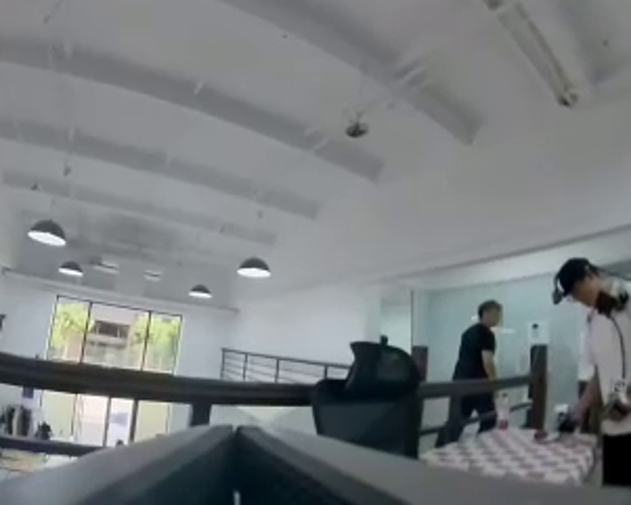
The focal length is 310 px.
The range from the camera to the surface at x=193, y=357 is 523 cm.
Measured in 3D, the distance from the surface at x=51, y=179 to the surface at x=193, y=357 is 394 cm.
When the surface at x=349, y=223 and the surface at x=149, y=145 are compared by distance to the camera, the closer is the surface at x=149, y=145.
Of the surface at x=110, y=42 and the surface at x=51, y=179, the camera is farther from the surface at x=51, y=179.
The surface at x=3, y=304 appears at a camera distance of 372 cm.
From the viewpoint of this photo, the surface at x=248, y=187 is 465 cm away.
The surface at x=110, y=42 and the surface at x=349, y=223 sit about 395 cm from each other.
